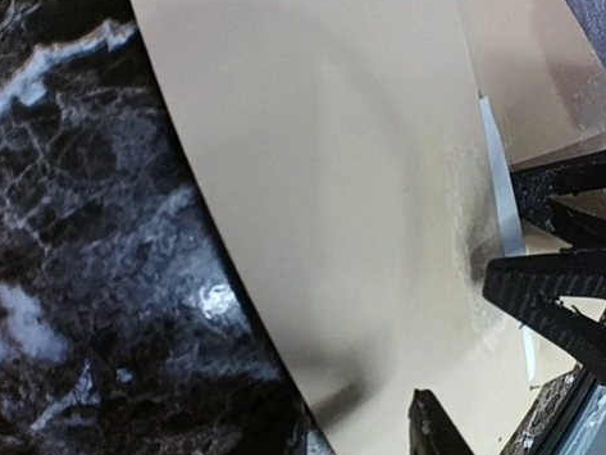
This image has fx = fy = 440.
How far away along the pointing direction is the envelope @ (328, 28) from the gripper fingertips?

0.036 m

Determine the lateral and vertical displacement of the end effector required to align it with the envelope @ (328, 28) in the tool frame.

0.007 m left, 0.079 m up

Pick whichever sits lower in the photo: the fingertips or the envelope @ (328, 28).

the fingertips

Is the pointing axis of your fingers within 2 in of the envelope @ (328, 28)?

no

